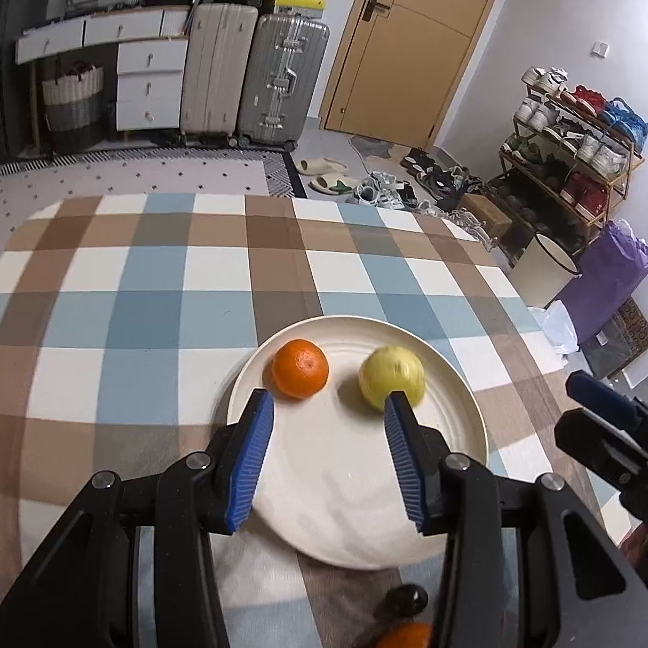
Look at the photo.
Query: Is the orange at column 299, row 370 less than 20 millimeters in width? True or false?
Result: false
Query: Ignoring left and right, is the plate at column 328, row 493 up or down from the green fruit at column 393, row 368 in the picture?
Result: down
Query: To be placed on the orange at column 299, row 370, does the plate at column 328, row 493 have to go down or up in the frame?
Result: up
